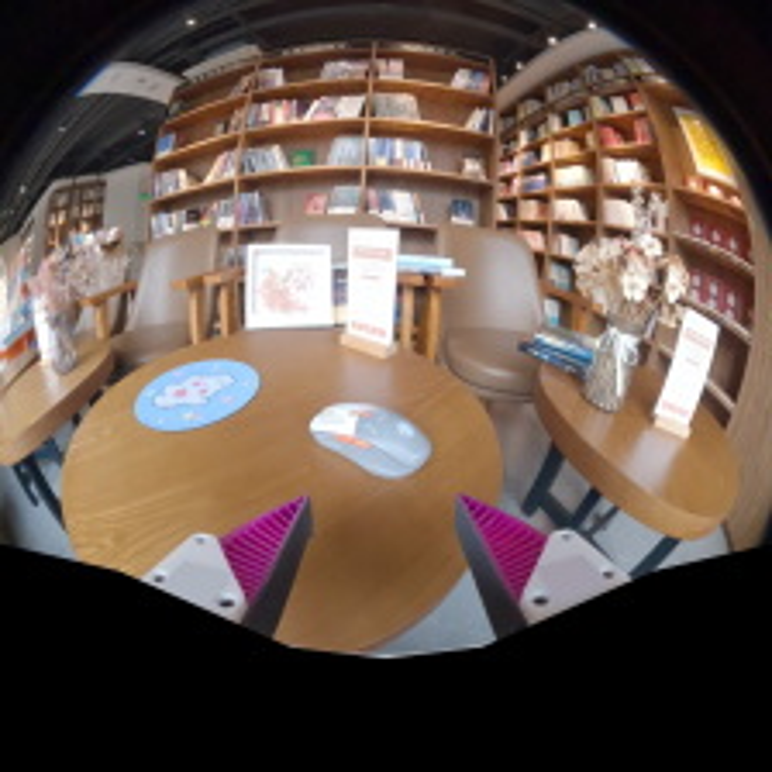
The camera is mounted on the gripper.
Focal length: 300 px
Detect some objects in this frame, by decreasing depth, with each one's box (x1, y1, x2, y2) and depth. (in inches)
brown leather chair: [438, 224, 545, 403], 43.2 in
brown leather chair: [83, 227, 217, 379], 39.8 in
white framed picture: [245, 245, 334, 327], 36.0 in
white sign stand: [341, 227, 400, 358], 18.4 in
glass vase: [582, 314, 648, 414], 15.0 in
blue round mouse pad: [134, 358, 258, 431], 14.5 in

